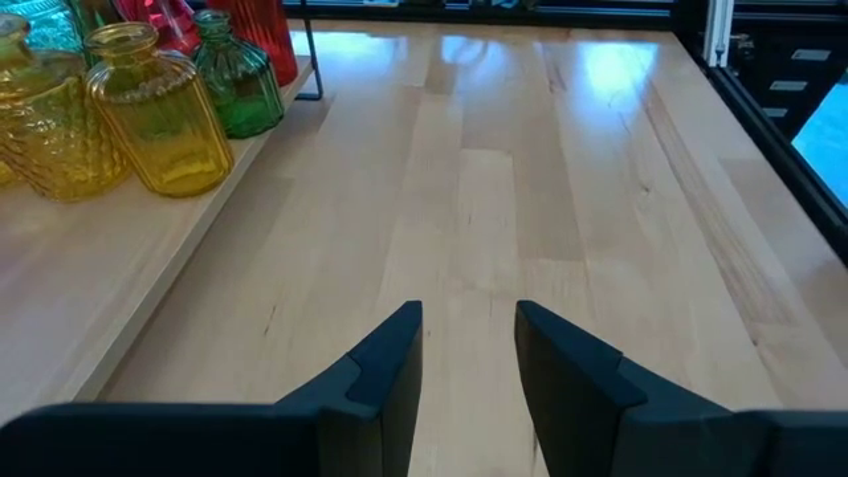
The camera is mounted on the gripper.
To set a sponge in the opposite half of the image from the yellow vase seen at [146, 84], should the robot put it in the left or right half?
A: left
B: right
B
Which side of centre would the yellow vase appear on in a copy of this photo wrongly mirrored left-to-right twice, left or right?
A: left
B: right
A
